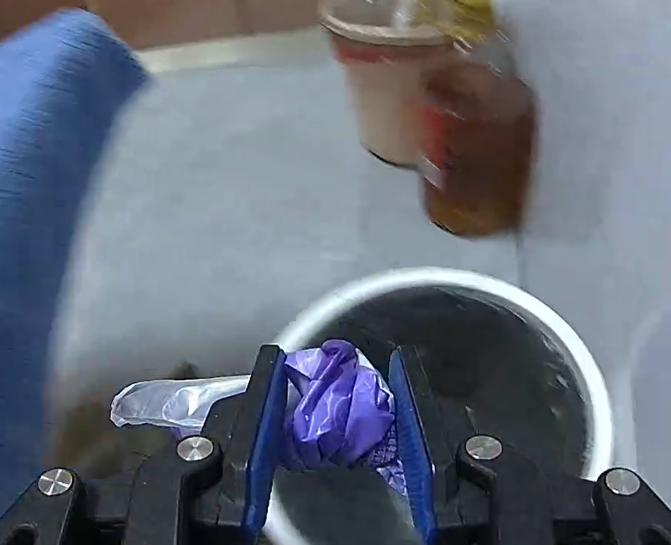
When you look at this picture and think about how far things are from the camera, which would you say is nearer, the dark liner located at 524,385 or the amber oil bottle located at 478,155?
=> Going with the dark liner.
Tell me how far into the scene the spot at 12,246 sits, measured from the camera.
=> Maybe 7.3 inches.
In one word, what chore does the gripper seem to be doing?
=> Tidying
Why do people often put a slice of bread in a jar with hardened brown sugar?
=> Moisture from the bread helps soften the sugar.
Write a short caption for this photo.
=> Gripper holding wrapper over bin
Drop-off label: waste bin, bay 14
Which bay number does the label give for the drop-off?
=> The label gives bay 14.
Can you tell if the crumpled purple plastic wrapper located at 338,417 is closer to the camera than the point located at 391,71?
=> Yes
What's the straight distance from the dark liner located at 524,385 over to the point located at 391,71?
=> Roughly 18.8 inches in a straight line.
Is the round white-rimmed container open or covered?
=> It is open at the top.
